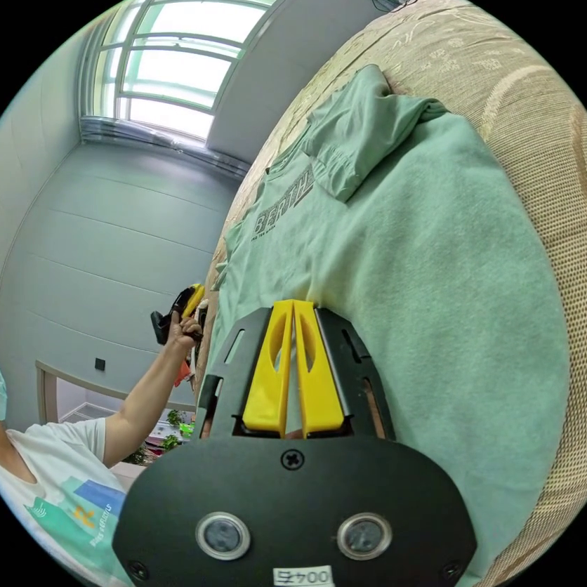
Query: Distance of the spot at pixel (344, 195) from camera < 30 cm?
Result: Yep
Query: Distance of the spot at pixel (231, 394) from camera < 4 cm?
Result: Nope
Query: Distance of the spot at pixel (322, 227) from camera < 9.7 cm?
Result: Nope
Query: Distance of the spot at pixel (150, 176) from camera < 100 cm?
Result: Nope
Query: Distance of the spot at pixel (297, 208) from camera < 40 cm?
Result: Yep
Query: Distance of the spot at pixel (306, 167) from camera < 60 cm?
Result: Yep
